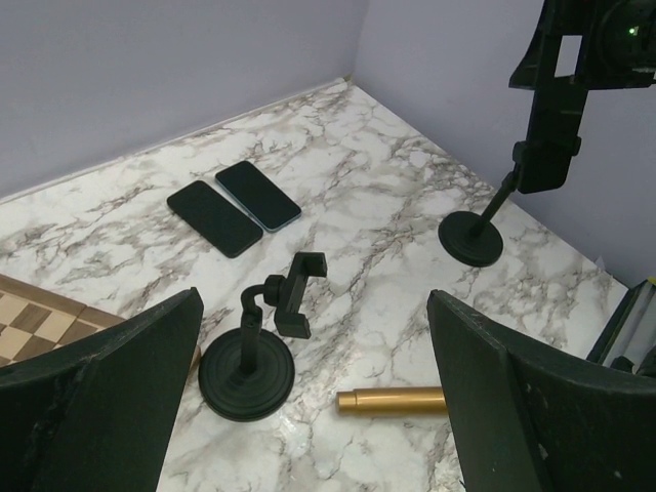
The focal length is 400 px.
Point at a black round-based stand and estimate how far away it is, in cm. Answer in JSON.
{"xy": [242, 397], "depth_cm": 44.9}
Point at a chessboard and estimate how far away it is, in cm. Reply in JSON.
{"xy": [42, 322], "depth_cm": 44.4}
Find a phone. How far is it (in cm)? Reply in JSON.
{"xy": [199, 205], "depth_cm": 61.2}
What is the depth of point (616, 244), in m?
0.719
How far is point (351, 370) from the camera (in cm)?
50.8
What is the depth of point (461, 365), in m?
0.112
